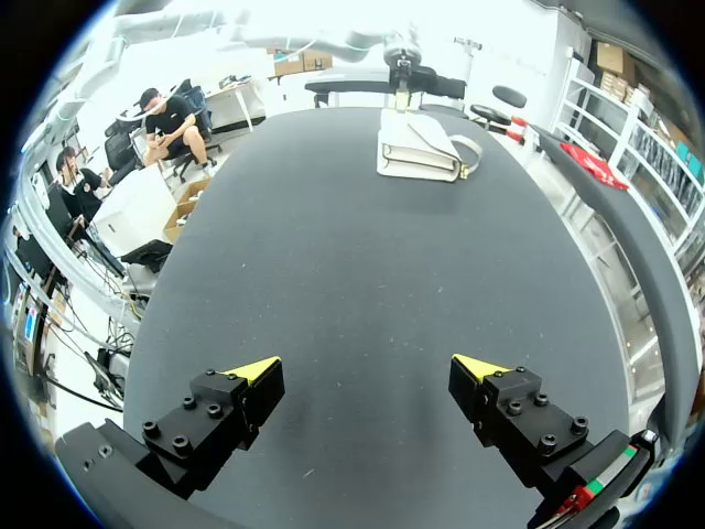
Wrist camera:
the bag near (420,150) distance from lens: 31.8 centimetres.
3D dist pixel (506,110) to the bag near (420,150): 338.9 centimetres.
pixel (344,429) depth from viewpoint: 16.2 centimetres.
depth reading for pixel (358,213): 30.3 centimetres.
